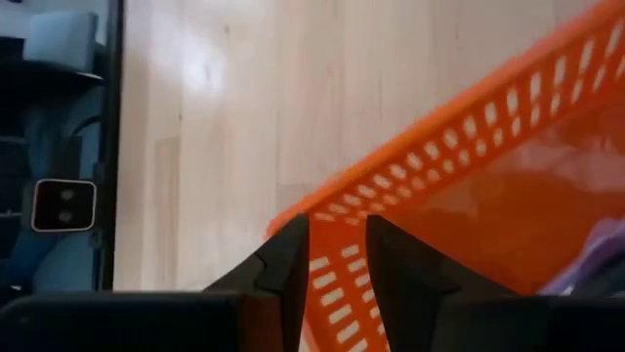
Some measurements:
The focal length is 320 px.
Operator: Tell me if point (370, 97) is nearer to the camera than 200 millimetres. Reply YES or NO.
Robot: YES.
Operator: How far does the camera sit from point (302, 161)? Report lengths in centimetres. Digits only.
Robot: 17.8
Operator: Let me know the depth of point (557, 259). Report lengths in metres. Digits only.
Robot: 0.117
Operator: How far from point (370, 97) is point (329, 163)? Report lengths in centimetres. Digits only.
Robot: 4.0
